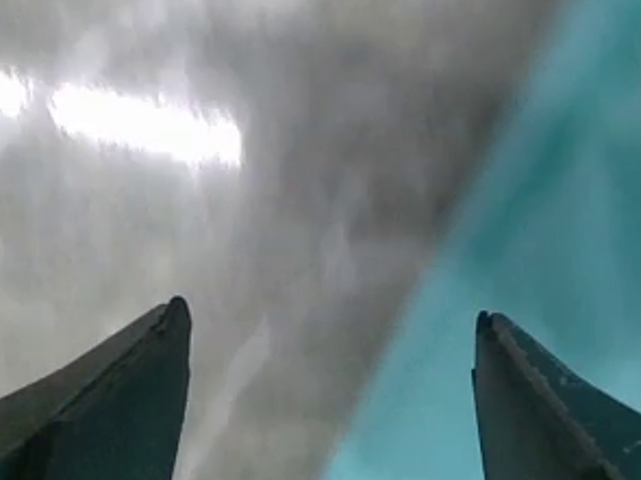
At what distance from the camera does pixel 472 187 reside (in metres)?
0.186

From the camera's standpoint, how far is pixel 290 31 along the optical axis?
0.176 metres

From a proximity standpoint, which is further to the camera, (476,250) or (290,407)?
(290,407)

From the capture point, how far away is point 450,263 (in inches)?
7.64

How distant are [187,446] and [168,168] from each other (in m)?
0.077

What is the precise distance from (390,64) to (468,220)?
1.55 inches

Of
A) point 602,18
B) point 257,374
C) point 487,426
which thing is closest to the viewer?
point 487,426

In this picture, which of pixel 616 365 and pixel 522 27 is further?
pixel 616 365

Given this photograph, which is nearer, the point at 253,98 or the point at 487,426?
the point at 487,426

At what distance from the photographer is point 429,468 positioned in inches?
8.55

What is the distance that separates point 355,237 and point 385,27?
0.048 meters

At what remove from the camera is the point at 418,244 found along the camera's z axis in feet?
0.633

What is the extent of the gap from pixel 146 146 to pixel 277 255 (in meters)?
0.038

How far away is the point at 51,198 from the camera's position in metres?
0.197

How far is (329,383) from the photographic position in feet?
0.694

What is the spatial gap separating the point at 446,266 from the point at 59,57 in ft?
0.316

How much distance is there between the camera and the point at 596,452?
8.4 centimetres

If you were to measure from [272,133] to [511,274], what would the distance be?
0.205 feet

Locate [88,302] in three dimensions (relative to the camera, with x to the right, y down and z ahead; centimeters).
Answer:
(-5.6, 1.5, 20.8)

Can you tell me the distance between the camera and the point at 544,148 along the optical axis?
0.591 feet

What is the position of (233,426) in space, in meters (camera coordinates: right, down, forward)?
(-0.022, 0.048, 0.220)

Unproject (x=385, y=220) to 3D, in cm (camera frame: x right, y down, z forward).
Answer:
(1.5, -0.4, 19.1)

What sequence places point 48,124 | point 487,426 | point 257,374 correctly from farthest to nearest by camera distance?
point 257,374
point 48,124
point 487,426
